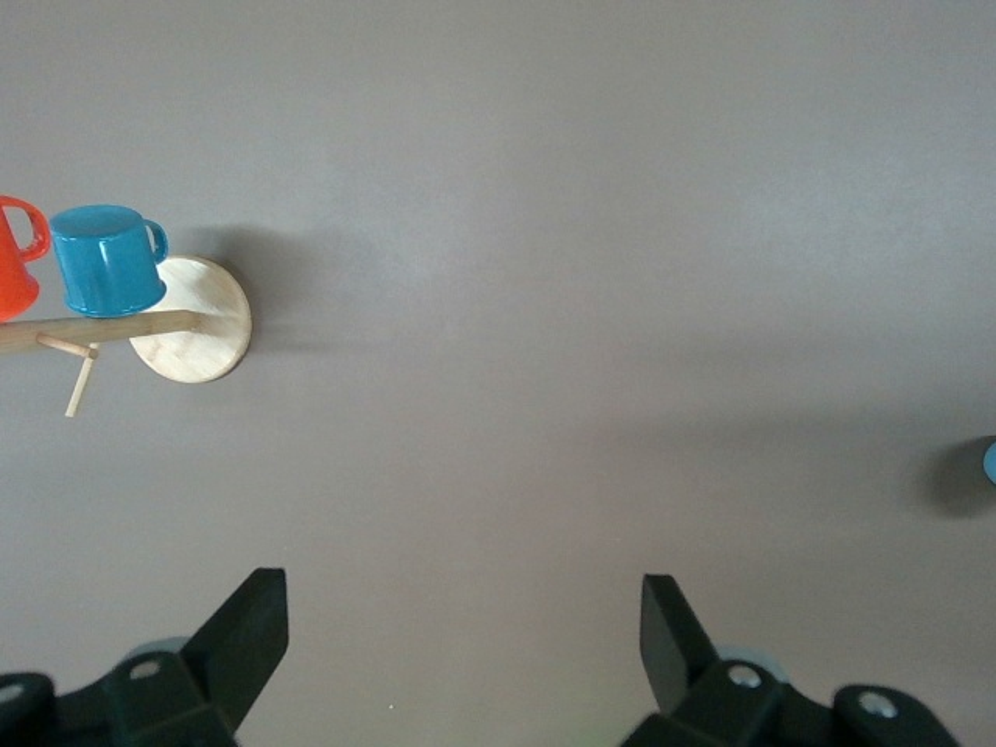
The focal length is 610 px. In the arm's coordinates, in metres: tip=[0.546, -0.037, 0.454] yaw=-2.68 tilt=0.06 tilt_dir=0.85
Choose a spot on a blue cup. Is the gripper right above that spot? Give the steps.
Blue cup: at (109, 249)
Going straight down, the gripper lands at: (517, 391)
Error right in the image ~ -0.308 m
Error up in the image ~ 0.134 m
Image right, in the arm's axes = (cos(yaw), sin(yaw)) = (cos(-2.68), sin(-2.68)) = (-0.895, -0.445)
Image up, in the arm's axes = (-sin(yaw), cos(yaw)) = (0.445, -0.895)
Move = error right * image right + error up * image up = -0.308 * (-0.895, -0.445) + 0.134 * (0.445, -0.895) = (0.335, 0.017) m
New position = tip + move = (0.546, -0.037) + (0.335, 0.017) = (0.881, -0.020) m
Length of the move = sqrt(0.335**2 + 0.017**2) = 0.335 m
Lined up (within 0.02 m)? 0.335 >= 0.02, so no
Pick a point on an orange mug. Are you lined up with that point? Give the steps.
Orange mug: at (19, 288)
Going straight down, the gripper lands at: (517, 391)
Error right in the image ~ -0.300 m
Error up in the image ~ 0.101 m
Image right, in the arm's axes = (cos(yaw), sin(yaw)) = (cos(-2.68), sin(-2.68)) = (-0.895, -0.445)
Image up, in the arm's axes = (-sin(yaw), cos(yaw)) = (0.445, -0.895)
Move = error right * image right + error up * image up = -0.300 * (-0.895, -0.445) + 0.101 * (0.445, -0.895) = (0.313, 0.043) m
New position = tip + move = (0.546, -0.037) + (0.313, 0.043) = (0.859, 0.006) m
Length of the move = sqrt(0.313**2 + 0.043**2) = 0.316 m
Lined up (within 0.02 m)? 0.316 >= 0.02, so no
